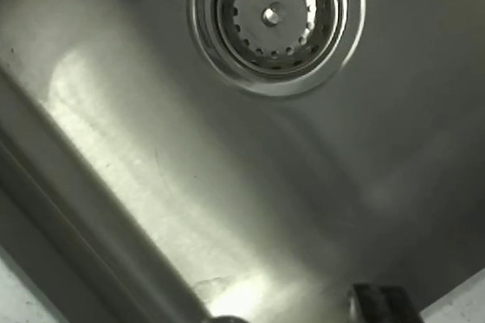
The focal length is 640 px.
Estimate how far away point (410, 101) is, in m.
0.446
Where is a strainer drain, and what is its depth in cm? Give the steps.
Pixel: (276, 9)
Edges: (215, 11), (339, 11)
Span in pixels = 339 - 215 = 124 px
Physical span ≈ 8.4 cm
Distance = focal length × physical span / span in pixels = 640 × 8.4 / 124 = 43.4 cm
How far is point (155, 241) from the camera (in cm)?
43.5
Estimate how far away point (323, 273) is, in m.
0.463
